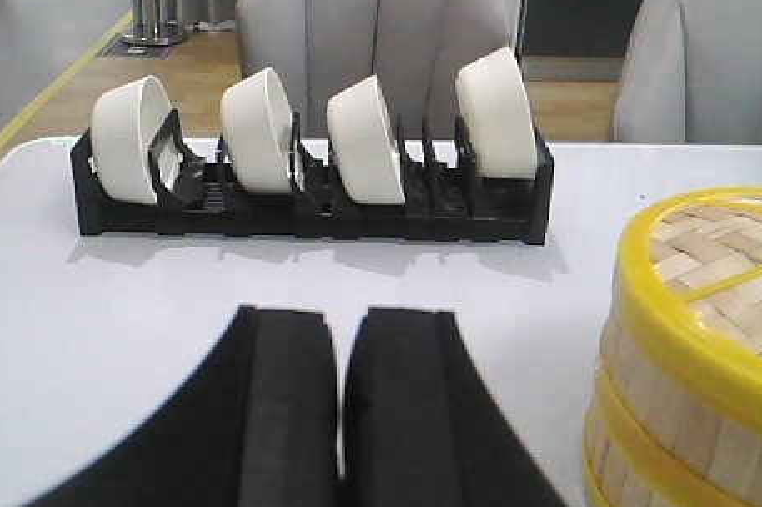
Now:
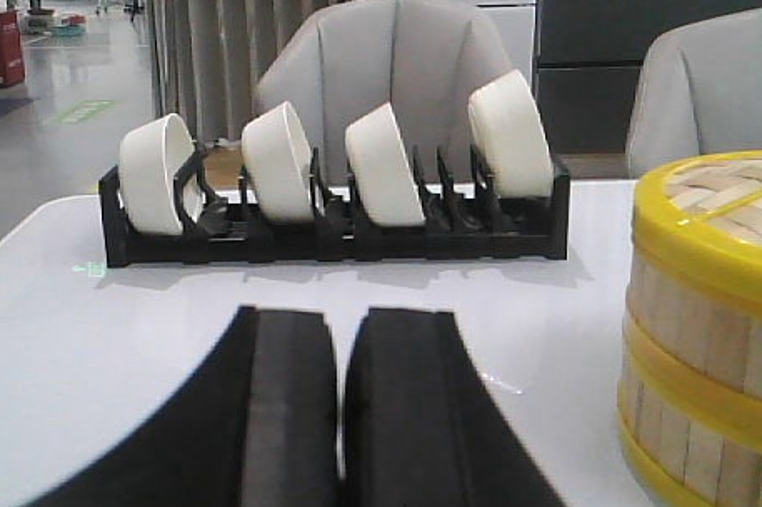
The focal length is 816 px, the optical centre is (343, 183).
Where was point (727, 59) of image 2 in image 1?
[725, 11]
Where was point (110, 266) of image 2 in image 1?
[83, 233]
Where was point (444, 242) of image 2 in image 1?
[423, 223]
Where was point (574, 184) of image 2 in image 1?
[558, 153]
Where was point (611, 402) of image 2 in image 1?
[576, 427]
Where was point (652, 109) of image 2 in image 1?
[644, 62]
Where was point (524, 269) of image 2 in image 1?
[501, 255]
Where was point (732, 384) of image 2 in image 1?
[697, 470]
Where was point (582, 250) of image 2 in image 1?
[561, 235]
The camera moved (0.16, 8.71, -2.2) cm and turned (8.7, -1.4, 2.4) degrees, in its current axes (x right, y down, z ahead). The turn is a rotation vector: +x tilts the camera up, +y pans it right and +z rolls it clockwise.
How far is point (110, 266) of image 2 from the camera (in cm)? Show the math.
In image 1: (83, 233)
Lens distortion: small
With the camera's turn undone = (83, 233) rotated by (-8.7, 1.4, -2.4) degrees = (104, 369)
Parallax in y = 369 - 266 = 103 px
Pixels from centre = 369 - 183 = 186 px
Depth = (focal length × move down - pixels from centre × move ahead) / parallax = (816 × 8.71 - 186 × (-2.2)) / 103 = (7107.36 - (-409.2)) / 103 = 7516.56 / 103 = 73.0 cm
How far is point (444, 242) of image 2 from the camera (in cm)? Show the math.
In image 1: (423, 223)
Lens distortion: small
With the camera's turn undone = (423, 223) rotated by (-8.7, 1.4, -2.4) degrees = (449, 345)
Parallax in y = 345 - 242 = 103 px
Pixels from centre = 345 - 183 = 162 px
Depth = (focal length × move down - pixels from centre × move ahead) / parallax = (816 × 8.71 - 162 × (-2.2)) / 103 = (7107.36 - (-356.4)) / 103 = 7463.76 / 103 = 72.5 cm
